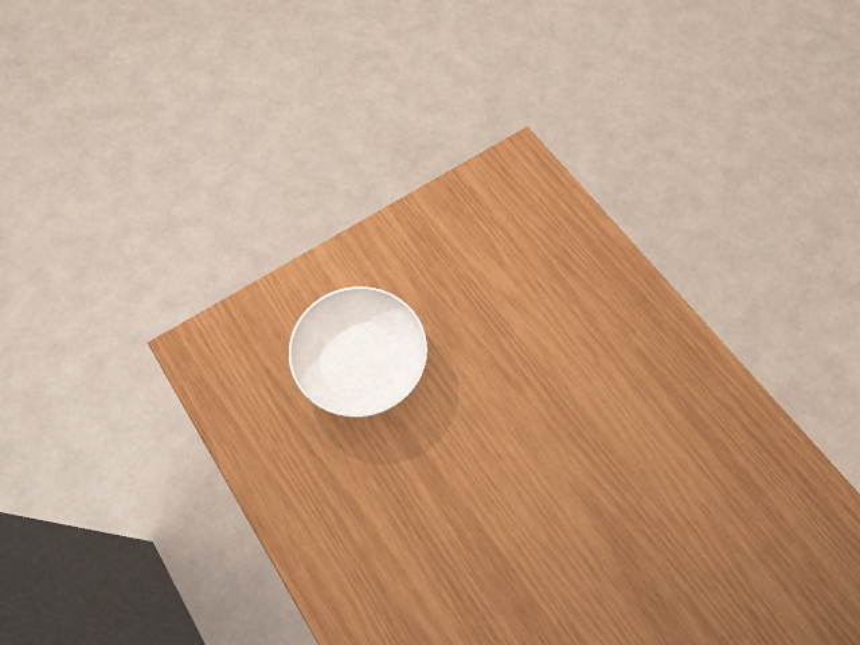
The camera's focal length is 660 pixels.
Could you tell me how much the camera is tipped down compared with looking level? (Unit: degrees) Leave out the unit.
68
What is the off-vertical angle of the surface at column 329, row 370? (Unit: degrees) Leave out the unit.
90
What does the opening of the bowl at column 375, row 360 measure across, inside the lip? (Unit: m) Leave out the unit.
0.150
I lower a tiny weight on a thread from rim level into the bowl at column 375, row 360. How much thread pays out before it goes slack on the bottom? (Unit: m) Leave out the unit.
0.035
